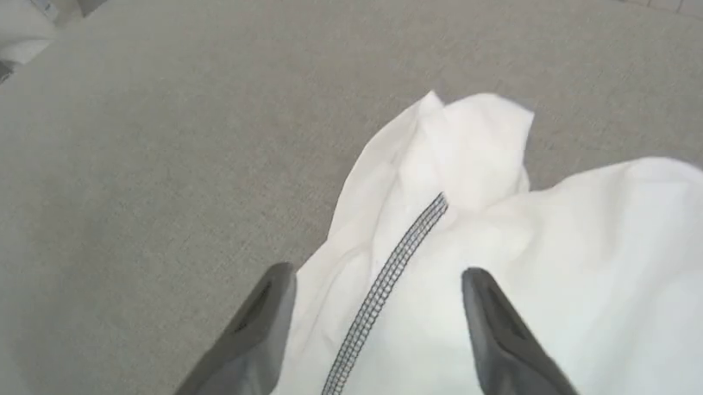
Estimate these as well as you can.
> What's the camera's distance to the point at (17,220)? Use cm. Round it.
roughly 36 centimeters
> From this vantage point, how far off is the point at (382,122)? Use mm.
roughly 295 millimeters
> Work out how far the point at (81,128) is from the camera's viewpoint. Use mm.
roughly 398 millimeters
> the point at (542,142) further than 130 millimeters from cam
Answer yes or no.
yes
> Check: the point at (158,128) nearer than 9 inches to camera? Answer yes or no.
no
